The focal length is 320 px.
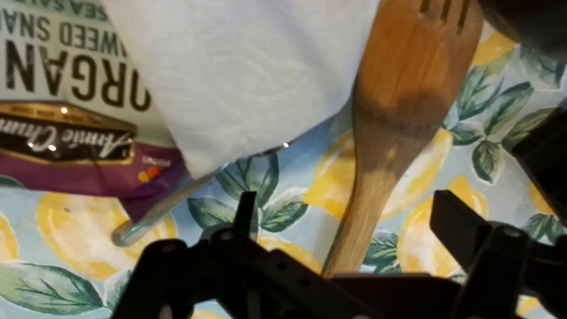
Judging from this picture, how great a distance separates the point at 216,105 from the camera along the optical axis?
0.103m

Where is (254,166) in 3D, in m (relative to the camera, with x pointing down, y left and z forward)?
(0.002, 0.018, 0.179)

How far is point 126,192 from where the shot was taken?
0.350ft

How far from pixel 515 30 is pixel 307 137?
114 millimetres

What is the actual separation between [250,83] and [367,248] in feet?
0.508

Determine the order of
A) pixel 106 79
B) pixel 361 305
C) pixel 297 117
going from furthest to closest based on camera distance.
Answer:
pixel 297 117 → pixel 106 79 → pixel 361 305

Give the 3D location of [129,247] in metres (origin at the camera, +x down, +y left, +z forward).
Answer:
(0.048, 0.088, 0.183)

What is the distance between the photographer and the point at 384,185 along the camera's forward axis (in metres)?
0.190

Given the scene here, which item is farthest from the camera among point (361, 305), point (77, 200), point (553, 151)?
point (553, 151)

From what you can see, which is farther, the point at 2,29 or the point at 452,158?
the point at 452,158

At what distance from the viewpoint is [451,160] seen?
8.09 inches

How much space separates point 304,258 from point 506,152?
0.487 ft

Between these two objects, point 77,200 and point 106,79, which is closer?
point 106,79

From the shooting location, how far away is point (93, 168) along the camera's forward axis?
0.103m

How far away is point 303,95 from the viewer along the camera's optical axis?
0.122 meters

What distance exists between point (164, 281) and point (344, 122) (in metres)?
0.124

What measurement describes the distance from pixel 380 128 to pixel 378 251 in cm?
9.6

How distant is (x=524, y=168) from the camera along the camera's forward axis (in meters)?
0.216

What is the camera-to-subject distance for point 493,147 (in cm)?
20.8

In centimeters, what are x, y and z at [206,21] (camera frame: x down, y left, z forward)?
(-4.1, 2.3, 9.5)

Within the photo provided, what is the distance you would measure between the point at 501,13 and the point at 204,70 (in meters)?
0.146

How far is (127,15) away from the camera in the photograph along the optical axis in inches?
3.35
